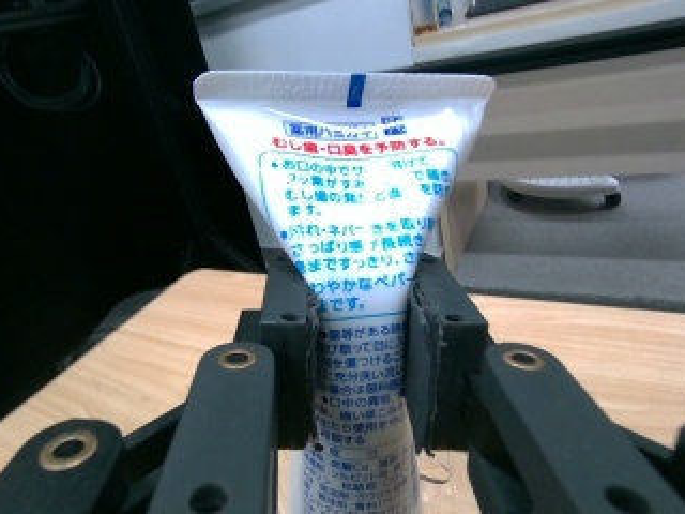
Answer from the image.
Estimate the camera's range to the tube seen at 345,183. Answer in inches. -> 3.7 in from the camera.
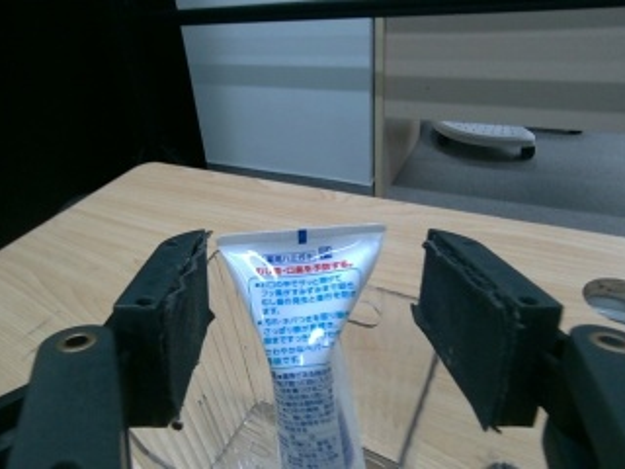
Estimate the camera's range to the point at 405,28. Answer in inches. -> 48.5 in from the camera.
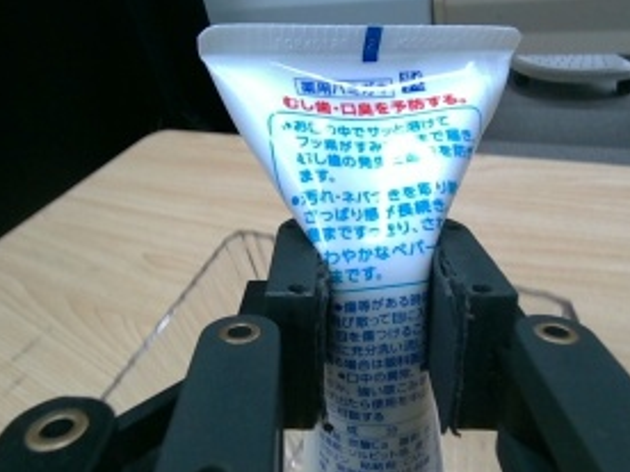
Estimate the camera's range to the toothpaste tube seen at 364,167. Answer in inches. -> 3.5 in from the camera.
